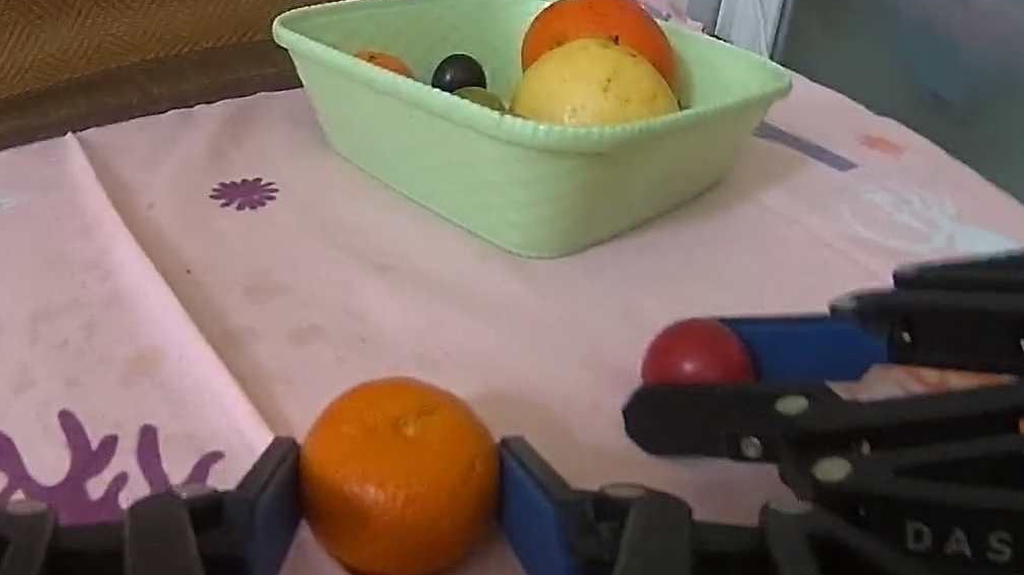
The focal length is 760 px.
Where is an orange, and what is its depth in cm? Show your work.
Location: (399, 464)
Opposite edges: (299, 478), (498, 478)
Span in the image = 498 − 299 = 199 px
Actual span ≈ 3.7 cm
Depth = focal length × actual span ÷ span in the image = 760 × 3.7 ÷ 199 = 14.1 cm
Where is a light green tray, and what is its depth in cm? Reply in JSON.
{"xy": [534, 188], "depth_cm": 22.6}
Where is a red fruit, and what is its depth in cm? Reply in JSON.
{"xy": [694, 349], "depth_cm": 18.1}
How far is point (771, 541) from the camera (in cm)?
8.5
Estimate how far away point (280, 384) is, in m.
0.20
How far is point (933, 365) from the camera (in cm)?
16.5
